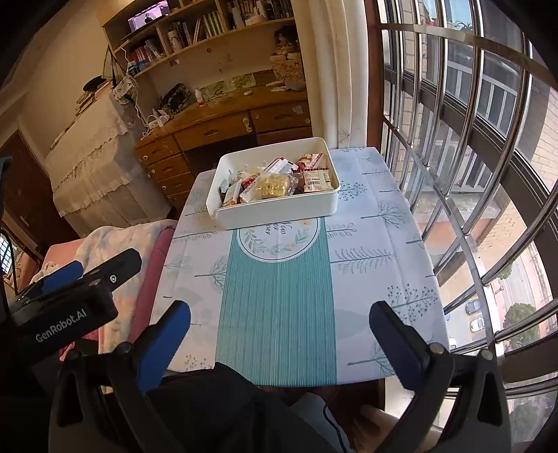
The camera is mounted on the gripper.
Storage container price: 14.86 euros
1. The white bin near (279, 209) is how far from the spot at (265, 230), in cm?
7.1 centimeters.
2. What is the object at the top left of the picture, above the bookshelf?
It is a screen that is switched on.
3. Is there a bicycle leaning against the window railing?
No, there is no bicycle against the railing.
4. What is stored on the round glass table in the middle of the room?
The table is rectangular, not round glass.
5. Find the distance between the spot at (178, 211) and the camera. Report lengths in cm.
163.1 centimeters.
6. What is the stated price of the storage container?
The stated price of the storage container is 14.86 euros.
